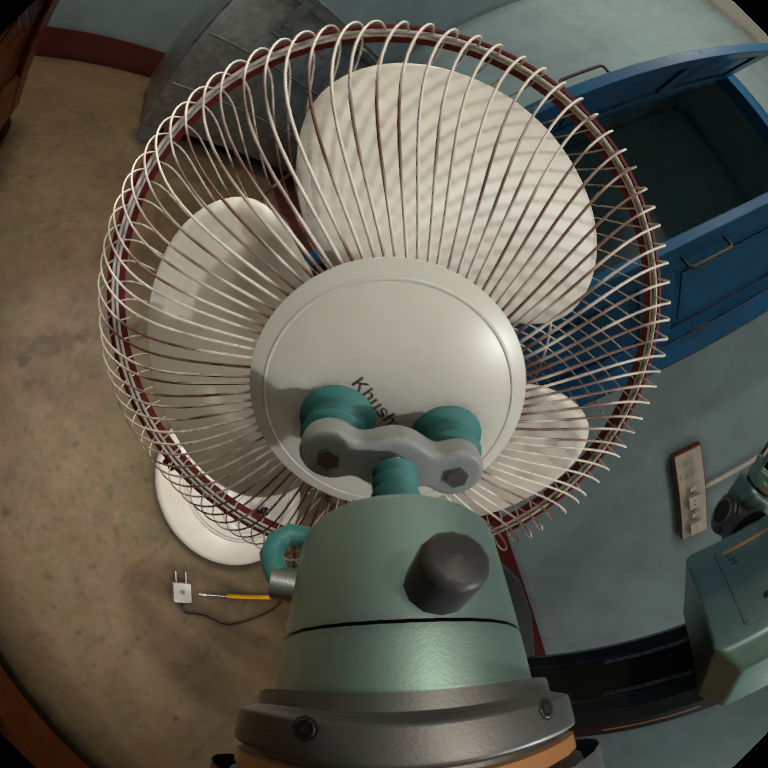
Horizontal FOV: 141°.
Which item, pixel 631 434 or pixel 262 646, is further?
pixel 631 434

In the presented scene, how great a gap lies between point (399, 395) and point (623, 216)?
2260 mm

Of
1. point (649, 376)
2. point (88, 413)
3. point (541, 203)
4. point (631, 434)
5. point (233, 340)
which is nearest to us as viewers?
point (541, 203)

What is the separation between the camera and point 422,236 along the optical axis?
16.0cm

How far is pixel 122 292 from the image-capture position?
0.595ft

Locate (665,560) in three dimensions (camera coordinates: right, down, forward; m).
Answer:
(1.098, 0.688, 0.721)

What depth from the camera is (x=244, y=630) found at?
0.36m

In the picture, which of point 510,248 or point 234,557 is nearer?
point 510,248

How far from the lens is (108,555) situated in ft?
0.86

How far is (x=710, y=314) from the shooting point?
1.878ft

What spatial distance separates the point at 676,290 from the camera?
0.53 meters

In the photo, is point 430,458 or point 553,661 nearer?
point 430,458

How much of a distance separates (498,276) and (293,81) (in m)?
0.91

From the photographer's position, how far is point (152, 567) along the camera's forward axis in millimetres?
309

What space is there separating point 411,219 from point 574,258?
126 mm

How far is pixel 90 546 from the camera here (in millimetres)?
247

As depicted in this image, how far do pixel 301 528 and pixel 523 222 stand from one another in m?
0.20

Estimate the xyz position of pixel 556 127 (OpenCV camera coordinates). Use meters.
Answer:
(0.562, -0.836, 0.662)

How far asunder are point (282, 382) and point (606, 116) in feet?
4.82

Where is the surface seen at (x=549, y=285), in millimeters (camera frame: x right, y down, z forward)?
(119, -71, 195)

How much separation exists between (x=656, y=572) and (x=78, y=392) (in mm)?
1764

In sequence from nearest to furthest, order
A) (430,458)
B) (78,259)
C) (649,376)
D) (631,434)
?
(430,458)
(78,259)
(649,376)
(631,434)

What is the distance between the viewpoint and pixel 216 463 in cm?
21.8
